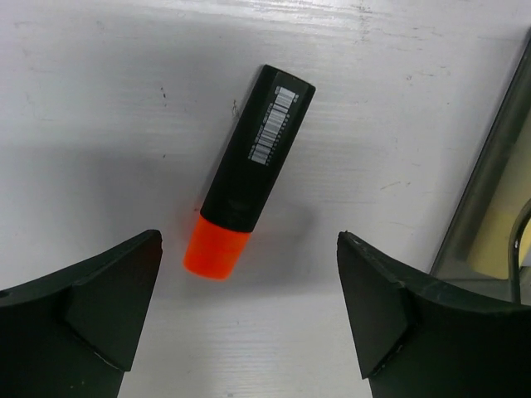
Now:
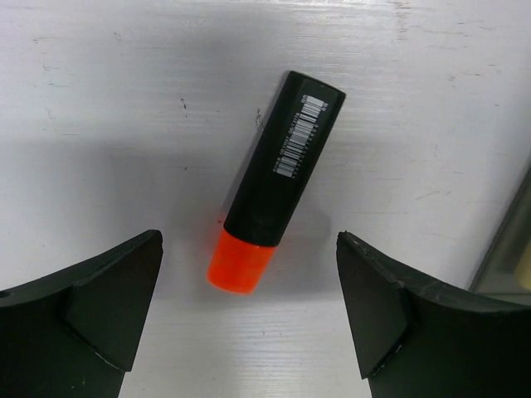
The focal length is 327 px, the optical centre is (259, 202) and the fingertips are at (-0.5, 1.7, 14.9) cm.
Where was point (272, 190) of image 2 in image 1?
[247, 176]
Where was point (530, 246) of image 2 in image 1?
[479, 234]
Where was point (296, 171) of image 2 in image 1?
[269, 158]
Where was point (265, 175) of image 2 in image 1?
[240, 162]
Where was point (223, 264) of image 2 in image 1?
[200, 250]
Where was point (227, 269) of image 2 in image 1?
[204, 255]
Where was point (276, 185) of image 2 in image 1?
[251, 171]
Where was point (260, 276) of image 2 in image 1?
[235, 261]
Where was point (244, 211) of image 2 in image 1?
[220, 197]
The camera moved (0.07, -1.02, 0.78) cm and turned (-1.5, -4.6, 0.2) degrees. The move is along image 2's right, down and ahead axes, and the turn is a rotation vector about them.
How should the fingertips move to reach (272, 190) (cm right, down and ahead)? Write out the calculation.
Same point in image 1: (247, 176)
Lens distortion: small
With the camera's turn undone = (247, 176) rotated by (1.5, 4.6, -0.2) degrees = (273, 167)
Disparity in y = 167 − 190 = -23 px
Pixels from centre = 167 − 202 = -35 px
Depth = (focal length × move down − pixels from centre × move ahead) / disparity = (327 × (-1.02) − (-35) × 0.78) / (-23) = (-333.54 − (-27.3)) / (-23) = -306.24 / (-23) = 13.3 cm
Right of the camera = (x − centre x) × depth / focal length = (272 − 259) × 13.3 / 327 = 0.5 cm
Down from the camera = (y − centre y) × depth / focal length = (190 − 202) × 13.3 / 327 = -0.5 cm
Offset = (right, down, depth) − fingertips = (0.5, -0.5, 13.3) − (-0.5, 1.7, 14.9) = (1.0, -2.2, -1.6) cm
Would the fingertips close on that exact spot? no
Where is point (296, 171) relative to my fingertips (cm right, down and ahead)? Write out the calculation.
Same point in image 1: (269, 158)
Lens distortion: small
With the camera's turn undone = (269, 158) rotated by (1.5, 4.6, -0.2) degrees = (295, 149)
Disparity in y = 149 − 171 = -22 px
Pixels from centre = 149 − 202 = -53 px
Depth = (focal length × move down − pixels from centre × move ahead) / disparity = (327 × (-1.02) − (-53) × 0.78) / (-22) = (-333.54 − (-41.34)) / (-22) = -292.2 / (-22) = 13.3 cm
Right of the camera = (x − centre x) × depth / focal length = (296 − 259) × 13.3 / 327 = 1.5 cm
Down from the camera = (y − centre y) × depth / focal length = (171 − 202) × 13.3 / 327 = -1.3 cm
Offset = (right, down, depth) − fingertips = (1.5, -1.3, 13.3) − (-0.5, 1.7, 14.9) = (2.0, -3.0, -1.6) cm
Would the fingertips close on that exact spot? no
